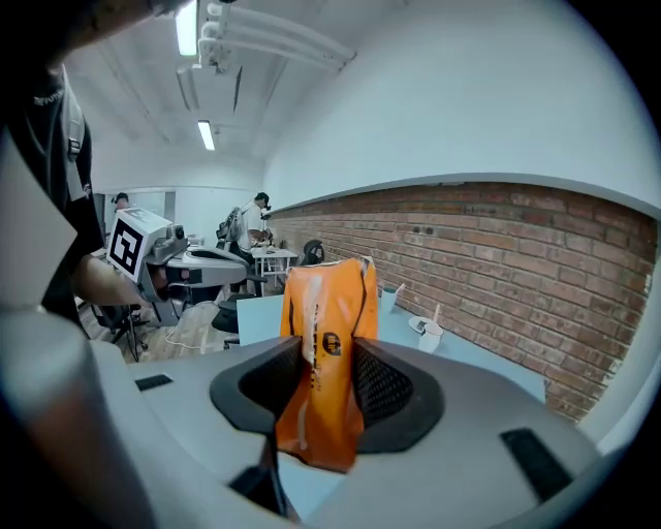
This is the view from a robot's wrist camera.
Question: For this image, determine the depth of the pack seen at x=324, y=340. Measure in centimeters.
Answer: Somewhere near 9.7 cm.

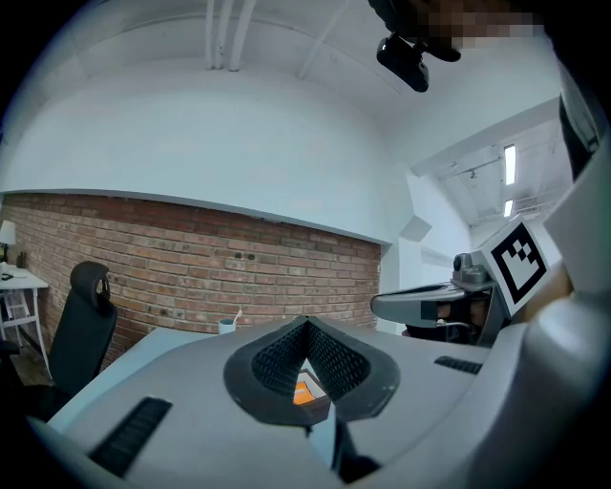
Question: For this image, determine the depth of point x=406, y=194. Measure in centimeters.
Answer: Somewhere near 103.1 cm.

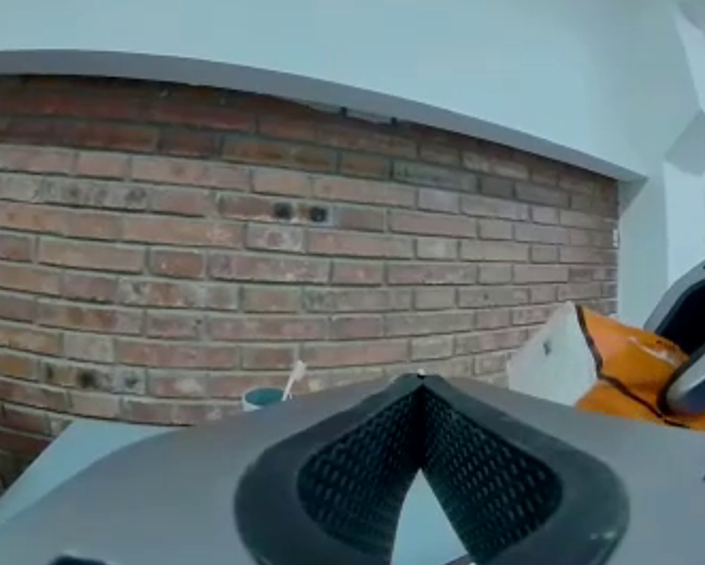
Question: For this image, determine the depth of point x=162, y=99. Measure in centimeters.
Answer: Somewhere near 55.5 cm.

